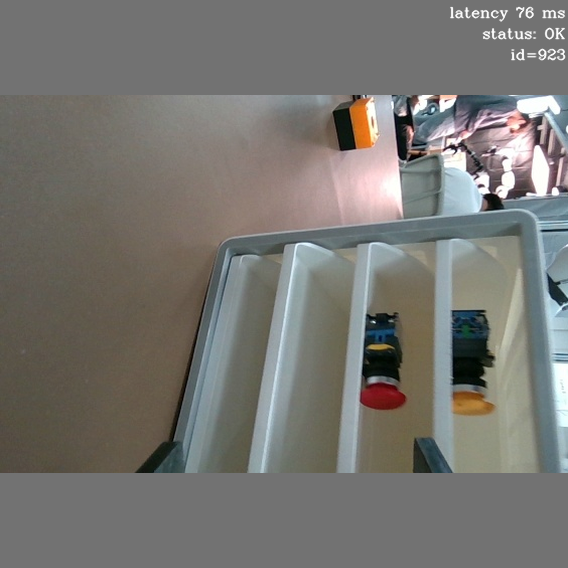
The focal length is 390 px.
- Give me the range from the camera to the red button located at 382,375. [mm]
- approximately 313 millimeters
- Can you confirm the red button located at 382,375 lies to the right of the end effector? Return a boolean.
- true
